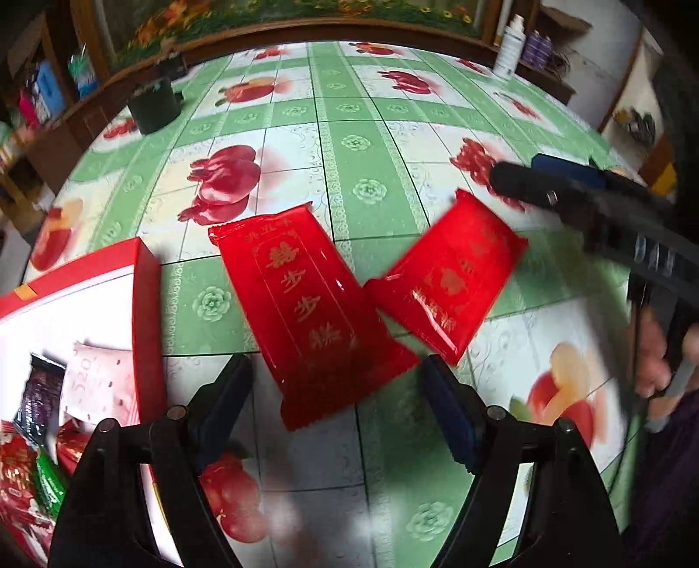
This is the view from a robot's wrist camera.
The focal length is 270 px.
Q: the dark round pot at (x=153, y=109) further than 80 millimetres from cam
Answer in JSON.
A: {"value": true}
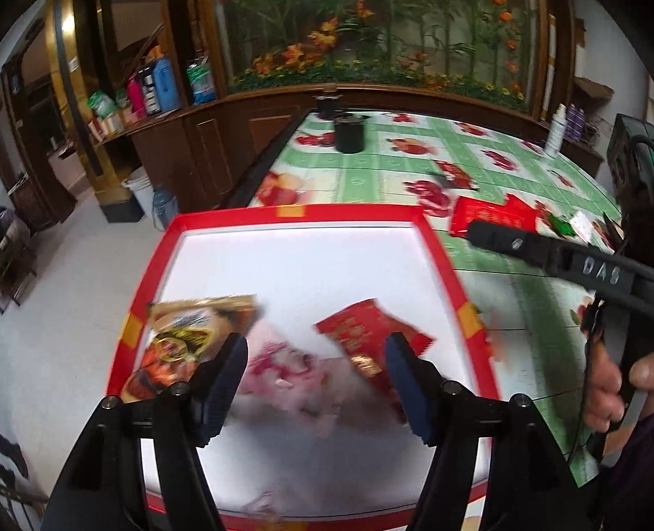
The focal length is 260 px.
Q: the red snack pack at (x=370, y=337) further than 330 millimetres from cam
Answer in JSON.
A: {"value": false}
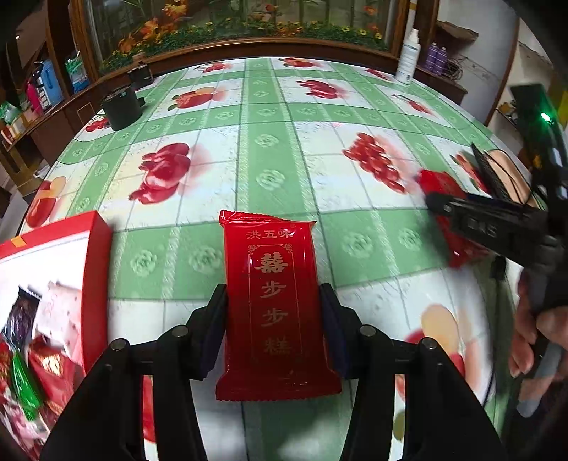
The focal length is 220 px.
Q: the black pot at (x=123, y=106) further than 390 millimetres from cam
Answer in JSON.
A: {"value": false}
